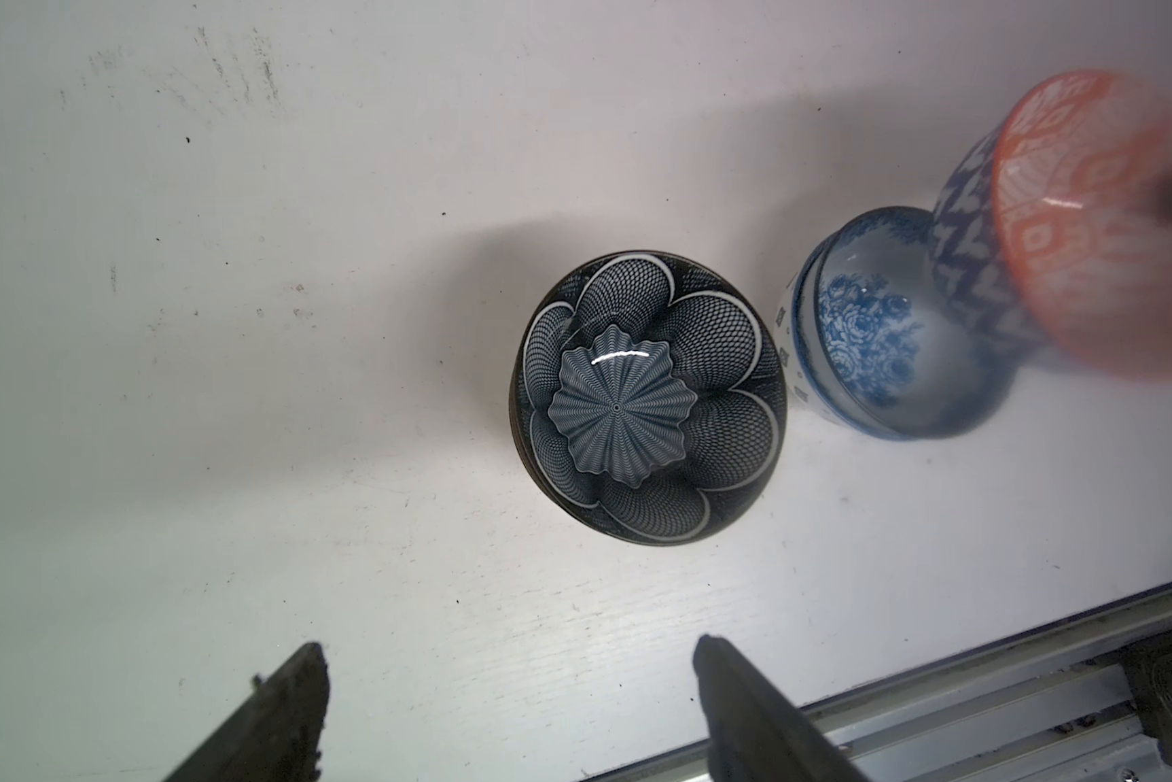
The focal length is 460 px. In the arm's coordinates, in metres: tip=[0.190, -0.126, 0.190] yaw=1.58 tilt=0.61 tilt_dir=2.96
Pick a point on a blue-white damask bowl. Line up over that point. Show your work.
Blue-white damask bowl: pixel (918, 369)
Going straight down, the gripper lands at: (479, 533)
Gap right in the picture: about 0.269 m
Gap up in the picture: about 0.093 m
Picture right, in the arm's axes = (cos(yaw), sin(yaw)) = (cos(1.58), sin(1.58)) = (-0.009, 1.000)
Picture up, in the arm's axes = (-sin(yaw), cos(yaw)) = (-1.000, -0.009)
Move = gap right * picture right + gap up * picture up = 0.269 * (-0.009, 1.000) + 0.093 * (-1.000, -0.009) = (-0.095, 0.268) m
New position = tip + move = (0.190, -0.126) + (-0.095, 0.268) = (0.095, 0.142) m
Length of the move = sqrt((-0.095)^2 + 0.268^2) = 0.284 m
Already lined up (within 0.02 m)? 0.284 >= 0.02, so no
